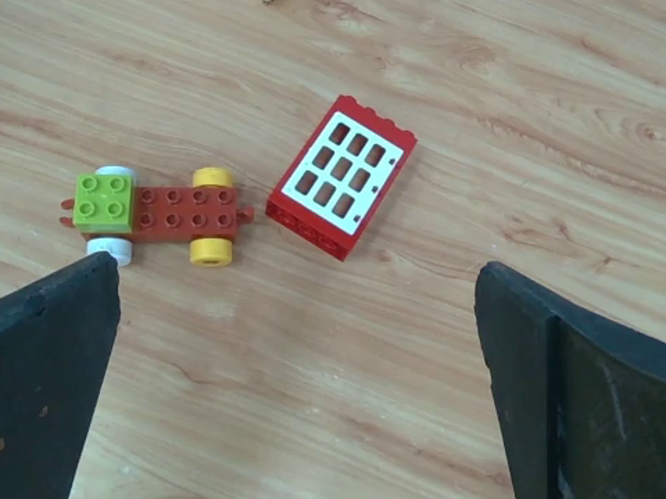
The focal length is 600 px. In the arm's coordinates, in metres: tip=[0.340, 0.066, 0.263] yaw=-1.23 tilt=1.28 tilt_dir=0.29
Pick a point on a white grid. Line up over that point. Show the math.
White grid: pixel (342, 176)
Going straight down, the gripper lands at: (251, 375)
Error right in the picture ~ 0.054 m
Error up in the picture ~ 0.126 m
Picture right, in the arm's axes = (cos(yaw), sin(yaw)) = (cos(-1.23), sin(-1.23)) = (0.334, -0.942)
Picture up, in the arm's axes = (-sin(yaw), cos(yaw)) = (0.942, 0.334)
Move = error right * picture right + error up * picture up = 0.054 * (0.334, -0.942) + 0.126 * (0.942, 0.334) = (0.137, -0.009) m
Goal = tip + move = (0.340, 0.066) + (0.137, -0.009) = (0.477, 0.057) m
Length of the move = sqrt(0.137**2 + (-0.009)**2) = 0.137 m
Lined up already (within 0.02 m)? 0.137 >= 0.02, so no
